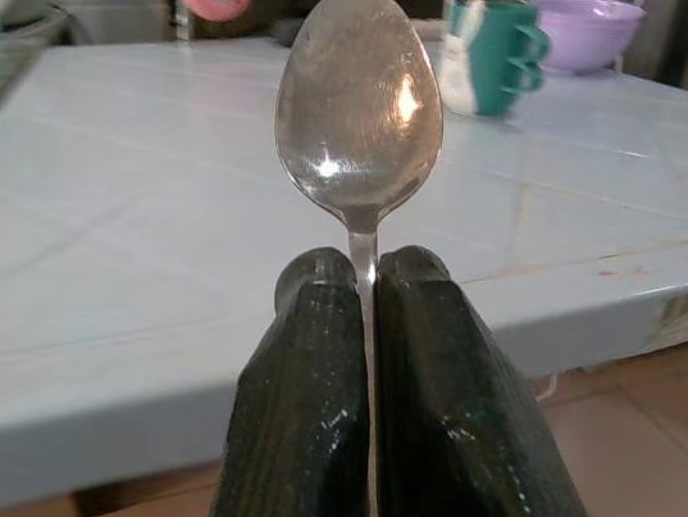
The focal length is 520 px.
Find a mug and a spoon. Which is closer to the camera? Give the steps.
Mug: pixel (495, 48), depth ≈ 42.5 cm
Spoon: pixel (358, 121), depth ≈ 11.7 cm
Comparison: 11.7 < 42.5
Answer: spoon
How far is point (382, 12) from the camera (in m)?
0.121
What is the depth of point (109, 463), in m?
0.181
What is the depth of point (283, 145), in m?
0.124
